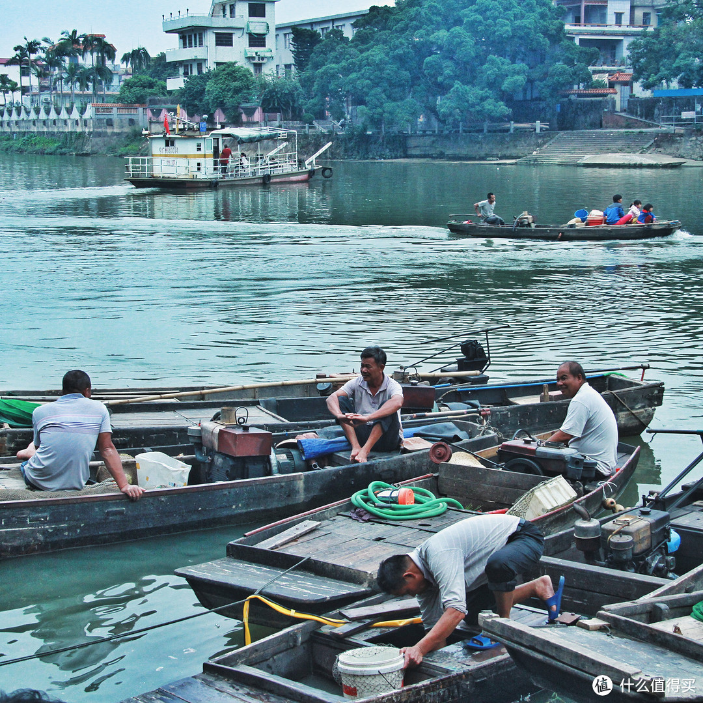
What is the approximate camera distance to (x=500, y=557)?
5.71 meters

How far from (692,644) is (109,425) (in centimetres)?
527

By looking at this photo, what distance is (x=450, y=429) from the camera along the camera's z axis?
34.5ft

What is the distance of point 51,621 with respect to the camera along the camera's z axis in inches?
295

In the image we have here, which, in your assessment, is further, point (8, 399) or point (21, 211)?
point (21, 211)

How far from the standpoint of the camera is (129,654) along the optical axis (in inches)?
271

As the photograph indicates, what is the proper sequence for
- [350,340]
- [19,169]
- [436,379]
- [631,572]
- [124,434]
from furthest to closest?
[19,169]
[350,340]
[436,379]
[124,434]
[631,572]

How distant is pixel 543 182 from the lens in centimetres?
5688

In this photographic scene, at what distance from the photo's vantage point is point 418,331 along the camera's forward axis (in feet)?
59.6

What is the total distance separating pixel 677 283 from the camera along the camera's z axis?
23625 mm

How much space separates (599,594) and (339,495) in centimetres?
340

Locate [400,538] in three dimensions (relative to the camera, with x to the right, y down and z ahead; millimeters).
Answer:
(411, 1561, 7613)

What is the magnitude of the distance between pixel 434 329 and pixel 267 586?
1210 centimetres

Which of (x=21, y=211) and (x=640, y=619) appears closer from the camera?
(x=640, y=619)

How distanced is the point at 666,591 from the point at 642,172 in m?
63.2

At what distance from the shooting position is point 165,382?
14.8 meters

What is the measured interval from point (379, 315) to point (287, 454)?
10425 millimetres

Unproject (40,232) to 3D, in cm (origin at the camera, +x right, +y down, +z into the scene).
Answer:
(-1128, -432, 3306)

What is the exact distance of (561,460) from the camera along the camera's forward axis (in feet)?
29.3

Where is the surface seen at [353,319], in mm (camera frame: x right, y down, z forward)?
(35, -677, 19344)

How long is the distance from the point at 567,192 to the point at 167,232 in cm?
2451

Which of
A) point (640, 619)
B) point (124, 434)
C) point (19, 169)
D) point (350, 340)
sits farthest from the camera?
point (19, 169)

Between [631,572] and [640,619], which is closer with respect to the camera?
[640,619]
